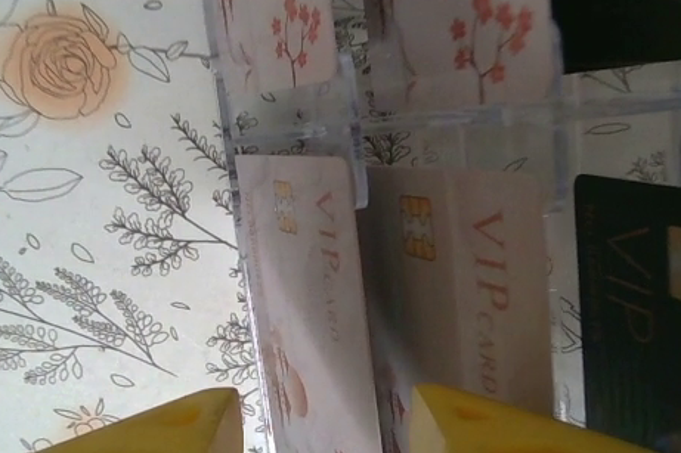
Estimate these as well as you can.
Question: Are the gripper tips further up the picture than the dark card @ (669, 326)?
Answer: No.

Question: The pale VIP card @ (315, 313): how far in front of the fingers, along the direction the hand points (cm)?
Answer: 2.9 centimetres.

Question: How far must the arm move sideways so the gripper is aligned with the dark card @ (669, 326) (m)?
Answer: Right: 0.050 metres.

